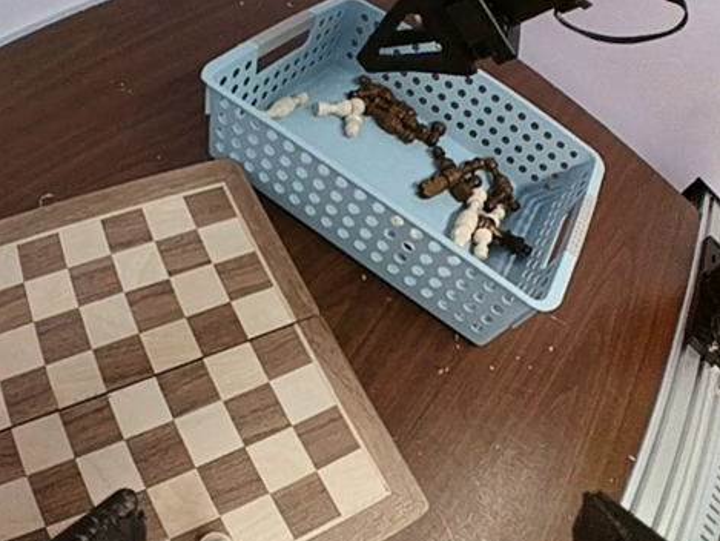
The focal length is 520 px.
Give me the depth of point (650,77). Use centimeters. 61.1 cm
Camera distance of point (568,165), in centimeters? 45.1 cm
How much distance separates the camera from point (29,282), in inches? 11.1 in
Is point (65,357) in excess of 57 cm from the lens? No
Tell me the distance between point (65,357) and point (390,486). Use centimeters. 20.6 cm
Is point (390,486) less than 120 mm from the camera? No
